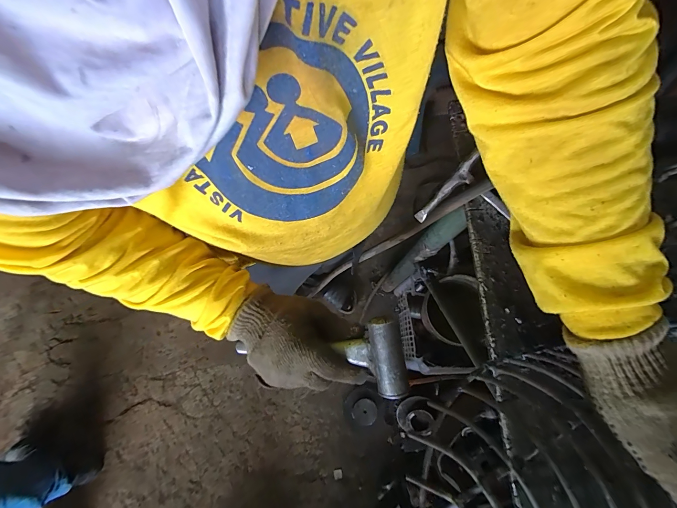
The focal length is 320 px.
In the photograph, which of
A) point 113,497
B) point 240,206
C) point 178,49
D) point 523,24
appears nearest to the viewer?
point 178,49

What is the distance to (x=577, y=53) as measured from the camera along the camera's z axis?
189 mm

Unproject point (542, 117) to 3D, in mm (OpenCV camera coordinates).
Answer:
(136, -91, 210)

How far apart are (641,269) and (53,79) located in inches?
13.31

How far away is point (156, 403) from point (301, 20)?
131.5cm

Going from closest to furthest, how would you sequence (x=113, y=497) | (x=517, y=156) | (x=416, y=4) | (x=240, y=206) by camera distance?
(x=416, y=4)
(x=517, y=156)
(x=240, y=206)
(x=113, y=497)

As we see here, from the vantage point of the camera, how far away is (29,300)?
3.978ft

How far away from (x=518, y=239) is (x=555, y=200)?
0.201 feet

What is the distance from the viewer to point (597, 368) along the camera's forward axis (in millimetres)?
224

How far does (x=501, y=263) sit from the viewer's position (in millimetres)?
337

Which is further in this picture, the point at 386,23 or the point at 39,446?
the point at 39,446

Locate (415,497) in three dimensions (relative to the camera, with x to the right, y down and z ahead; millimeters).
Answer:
(224, 708, 918)

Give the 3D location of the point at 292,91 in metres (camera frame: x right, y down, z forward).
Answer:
(-0.028, -0.101, 0.197)

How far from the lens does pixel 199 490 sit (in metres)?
1.02

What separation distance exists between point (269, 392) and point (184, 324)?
415 millimetres

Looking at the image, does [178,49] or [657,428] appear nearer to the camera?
[178,49]

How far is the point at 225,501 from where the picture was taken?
3.343 feet

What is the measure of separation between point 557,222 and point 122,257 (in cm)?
36.7

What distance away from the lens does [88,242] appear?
285mm

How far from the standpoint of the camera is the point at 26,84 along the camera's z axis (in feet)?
0.41

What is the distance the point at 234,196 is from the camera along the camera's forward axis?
25.8cm

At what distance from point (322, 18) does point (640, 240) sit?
0.23 meters

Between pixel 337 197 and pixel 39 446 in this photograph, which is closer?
pixel 337 197
